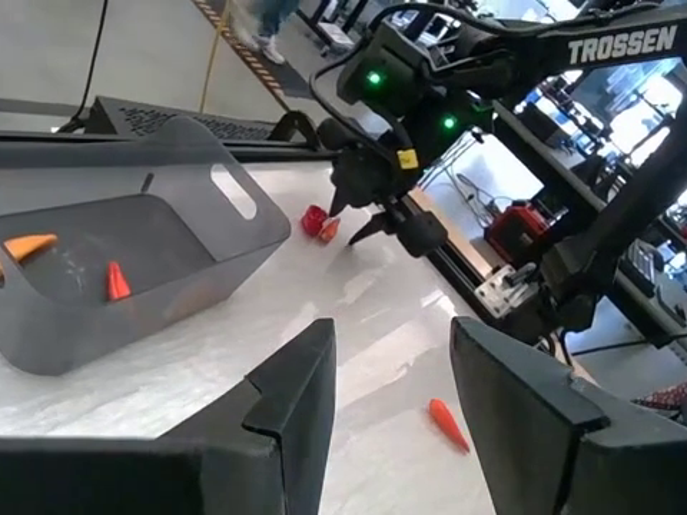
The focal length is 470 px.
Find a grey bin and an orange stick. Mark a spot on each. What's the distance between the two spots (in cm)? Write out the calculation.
Grey bin: pixel (135, 208), depth ~ 38.7 cm
Orange stick: pixel (440, 414), depth ~ 44.1 cm
Difference in the image plane ~ 32.7 cm
Depth difference = 44.1 - 38.7 = 5.4 cm
Straight-line distance = sqrt(difference in the image plane**2 + depth difference**2) = sqrt(32.7**2 + 5.4**2) = 33.1 cm
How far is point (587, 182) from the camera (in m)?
1.183
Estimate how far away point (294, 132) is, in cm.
66.5
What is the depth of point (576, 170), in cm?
120.1
